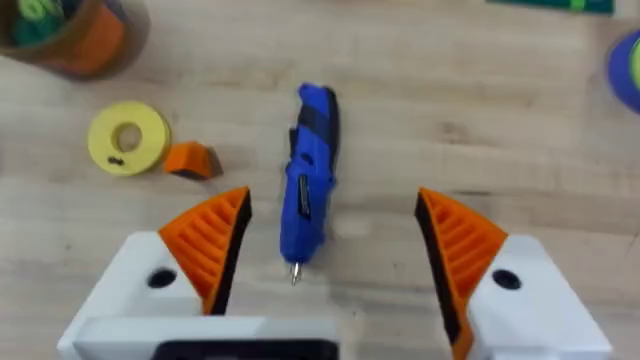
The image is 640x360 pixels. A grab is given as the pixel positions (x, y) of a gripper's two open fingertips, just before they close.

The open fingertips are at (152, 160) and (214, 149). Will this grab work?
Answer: Yes

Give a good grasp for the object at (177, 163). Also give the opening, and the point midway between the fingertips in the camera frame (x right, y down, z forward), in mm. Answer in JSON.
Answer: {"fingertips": [[154, 155], [217, 164]], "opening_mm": 66, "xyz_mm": [-142, -15, 375]}

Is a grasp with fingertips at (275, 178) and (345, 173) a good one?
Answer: Yes

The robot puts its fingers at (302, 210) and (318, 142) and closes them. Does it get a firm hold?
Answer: No

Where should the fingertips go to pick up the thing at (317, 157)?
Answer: [[278, 171], [343, 176]]

